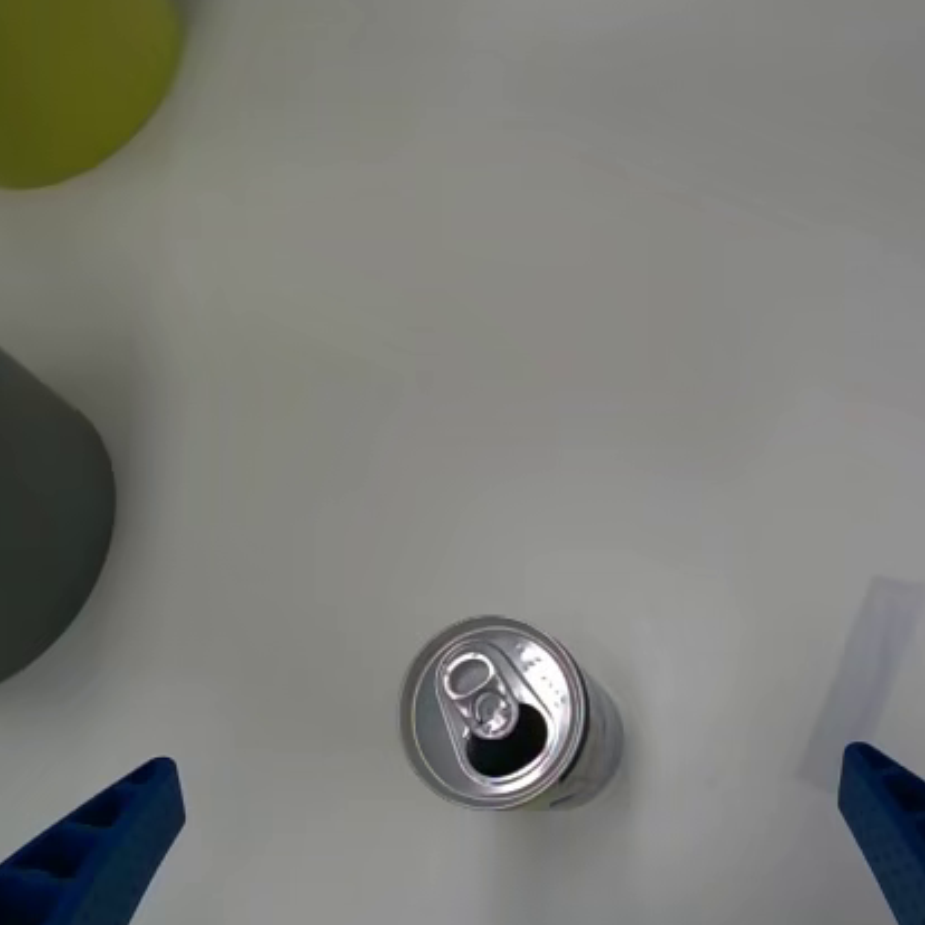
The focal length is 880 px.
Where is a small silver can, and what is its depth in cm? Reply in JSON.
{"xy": [490, 711], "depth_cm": 23.8}
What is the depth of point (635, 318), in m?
0.381
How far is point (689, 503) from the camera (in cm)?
35.2
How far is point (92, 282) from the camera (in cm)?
45.1
